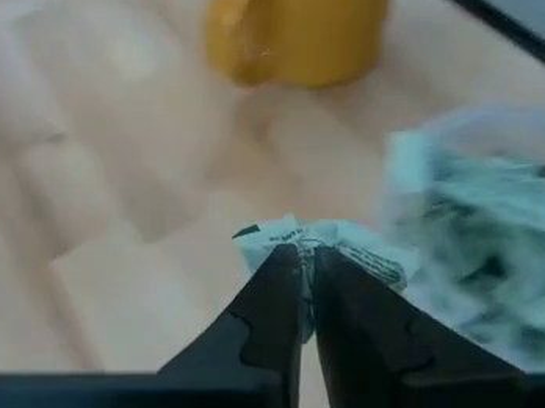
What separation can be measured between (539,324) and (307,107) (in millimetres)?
184

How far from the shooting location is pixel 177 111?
30.3 cm

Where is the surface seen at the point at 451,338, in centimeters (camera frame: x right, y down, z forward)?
(2.3, 1.8, 6.8)

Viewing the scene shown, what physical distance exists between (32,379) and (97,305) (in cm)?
21.6

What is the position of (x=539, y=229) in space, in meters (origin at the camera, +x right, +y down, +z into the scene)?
(0.084, 0.008, 0.162)

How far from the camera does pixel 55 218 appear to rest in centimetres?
26.3

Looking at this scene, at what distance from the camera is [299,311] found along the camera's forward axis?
3.24 inches

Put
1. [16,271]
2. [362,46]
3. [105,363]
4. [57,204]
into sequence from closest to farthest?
[105,363]
[16,271]
[57,204]
[362,46]

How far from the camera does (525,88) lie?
315mm

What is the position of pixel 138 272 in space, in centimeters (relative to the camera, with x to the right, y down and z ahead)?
(-6.5, 3.3, 24.8)

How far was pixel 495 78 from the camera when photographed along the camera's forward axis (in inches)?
12.58

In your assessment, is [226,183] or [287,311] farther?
[226,183]

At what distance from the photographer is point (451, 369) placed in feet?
0.196

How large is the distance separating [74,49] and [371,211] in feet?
0.730

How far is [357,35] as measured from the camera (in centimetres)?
28.7

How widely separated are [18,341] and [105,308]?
4.0 centimetres

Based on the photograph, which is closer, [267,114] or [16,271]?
[16,271]

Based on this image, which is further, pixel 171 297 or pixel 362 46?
pixel 362 46

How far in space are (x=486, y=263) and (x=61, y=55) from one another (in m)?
0.287

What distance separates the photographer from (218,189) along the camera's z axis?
0.898 ft

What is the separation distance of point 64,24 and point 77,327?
8.68 inches

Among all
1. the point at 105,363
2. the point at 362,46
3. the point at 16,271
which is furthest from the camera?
the point at 362,46

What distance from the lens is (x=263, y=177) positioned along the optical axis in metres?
0.279
